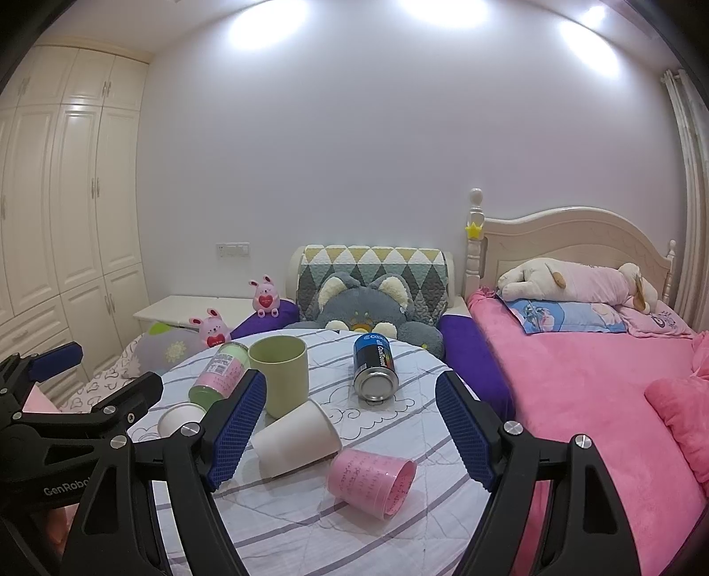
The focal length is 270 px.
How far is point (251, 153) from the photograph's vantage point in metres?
1.24

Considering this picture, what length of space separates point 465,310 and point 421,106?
3.202ft

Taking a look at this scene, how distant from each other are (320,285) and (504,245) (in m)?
0.91

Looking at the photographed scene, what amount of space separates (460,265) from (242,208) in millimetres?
1189

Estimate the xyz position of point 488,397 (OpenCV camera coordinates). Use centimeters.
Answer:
(34.4, 23.3, 58.8)

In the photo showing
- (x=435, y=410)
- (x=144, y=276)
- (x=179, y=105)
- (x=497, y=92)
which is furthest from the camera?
(x=144, y=276)

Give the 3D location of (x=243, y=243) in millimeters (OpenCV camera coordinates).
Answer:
(-601, -338, 1443)

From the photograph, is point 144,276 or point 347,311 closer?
point 347,311

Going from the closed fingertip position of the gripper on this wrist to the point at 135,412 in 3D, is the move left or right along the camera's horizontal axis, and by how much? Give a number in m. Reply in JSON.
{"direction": "left", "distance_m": 0.108}

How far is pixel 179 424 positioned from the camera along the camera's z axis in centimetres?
24.0

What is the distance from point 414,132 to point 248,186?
2.957 feet

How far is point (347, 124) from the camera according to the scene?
1111mm

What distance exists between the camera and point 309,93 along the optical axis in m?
1.07

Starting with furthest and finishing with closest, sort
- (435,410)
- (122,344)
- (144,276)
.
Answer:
(144,276) → (122,344) → (435,410)

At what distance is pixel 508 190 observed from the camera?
1080 millimetres

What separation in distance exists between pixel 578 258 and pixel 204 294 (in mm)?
2275

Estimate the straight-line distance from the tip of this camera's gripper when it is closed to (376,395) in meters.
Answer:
0.27

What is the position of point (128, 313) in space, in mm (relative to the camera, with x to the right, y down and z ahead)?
(-1684, 75, 1570)

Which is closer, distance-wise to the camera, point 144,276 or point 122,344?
point 122,344

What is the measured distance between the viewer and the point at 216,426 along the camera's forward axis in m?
0.07

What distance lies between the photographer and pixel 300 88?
106.9 centimetres

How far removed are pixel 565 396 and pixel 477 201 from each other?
92.5 centimetres

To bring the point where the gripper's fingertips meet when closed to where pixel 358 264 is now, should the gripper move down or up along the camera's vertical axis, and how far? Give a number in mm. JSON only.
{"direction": "up", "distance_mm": 207}

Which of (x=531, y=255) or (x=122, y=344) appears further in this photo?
(x=122, y=344)

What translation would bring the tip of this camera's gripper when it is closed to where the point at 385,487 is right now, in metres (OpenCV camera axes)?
(0.029, 0.121, 0.065)

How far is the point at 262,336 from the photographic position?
0.59m

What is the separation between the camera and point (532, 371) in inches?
25.35
